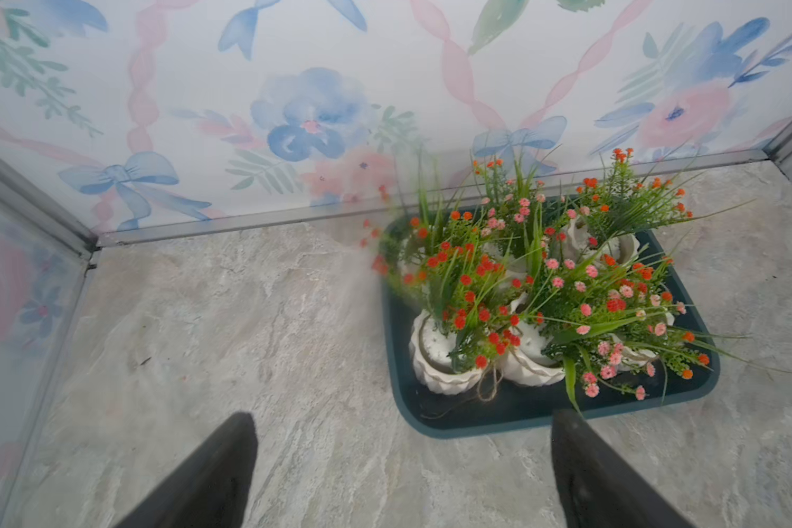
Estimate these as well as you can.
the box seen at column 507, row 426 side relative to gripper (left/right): right
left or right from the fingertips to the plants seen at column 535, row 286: right
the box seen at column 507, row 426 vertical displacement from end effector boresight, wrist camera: down: 23.1 centimetres
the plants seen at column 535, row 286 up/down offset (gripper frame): down: 11.8 centimetres
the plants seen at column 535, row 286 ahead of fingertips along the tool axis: 21.9 centimetres
